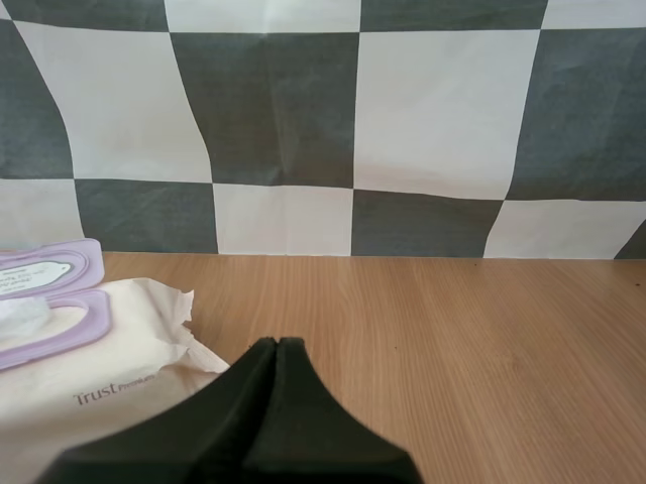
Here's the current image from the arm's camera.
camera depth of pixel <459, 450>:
241mm.
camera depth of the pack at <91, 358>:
208mm.
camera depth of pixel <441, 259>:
434mm.
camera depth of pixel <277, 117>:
369mm.
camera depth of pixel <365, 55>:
333mm.
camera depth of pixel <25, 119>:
392mm.
